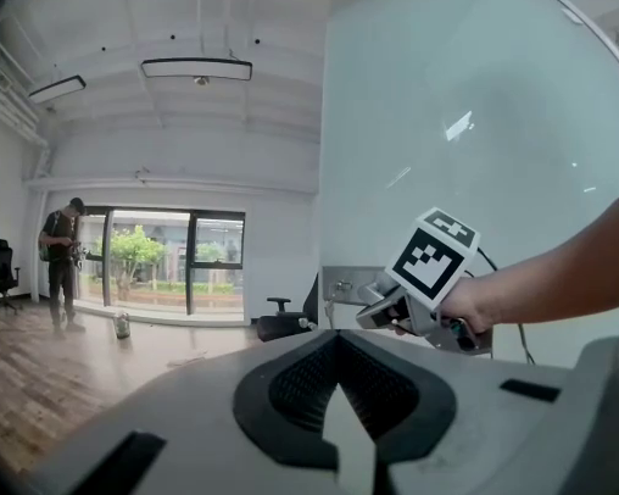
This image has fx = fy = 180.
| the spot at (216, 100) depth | 2.26 m. |
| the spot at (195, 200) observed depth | 2.75 m. |
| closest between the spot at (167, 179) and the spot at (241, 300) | The spot at (167, 179). |
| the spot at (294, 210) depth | 3.02 m. |
